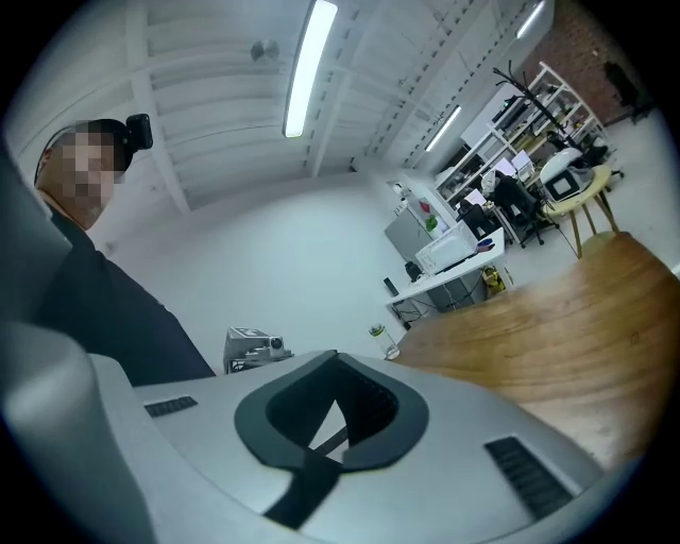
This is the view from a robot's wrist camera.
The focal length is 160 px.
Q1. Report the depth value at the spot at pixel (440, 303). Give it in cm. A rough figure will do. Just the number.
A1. 175

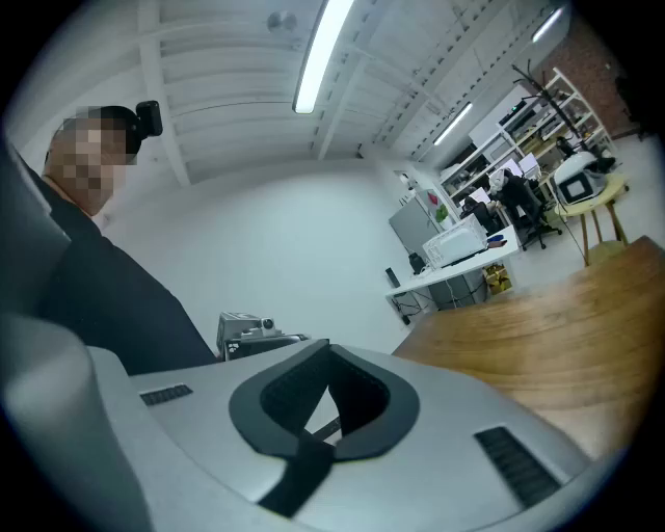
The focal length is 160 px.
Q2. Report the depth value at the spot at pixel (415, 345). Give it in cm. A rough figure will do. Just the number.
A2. 56

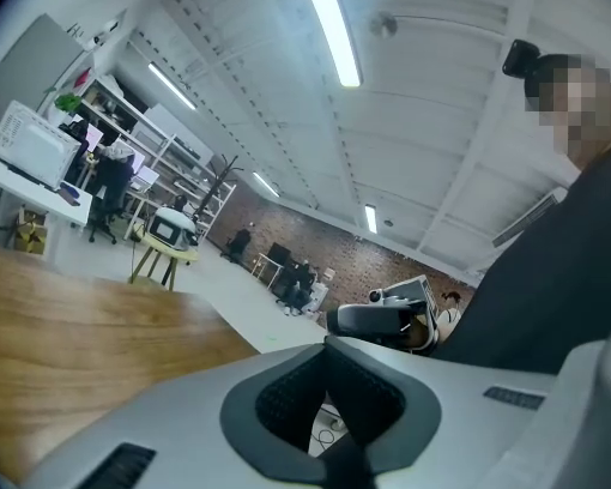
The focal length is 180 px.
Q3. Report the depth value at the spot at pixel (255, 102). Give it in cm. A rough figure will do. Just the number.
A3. 247

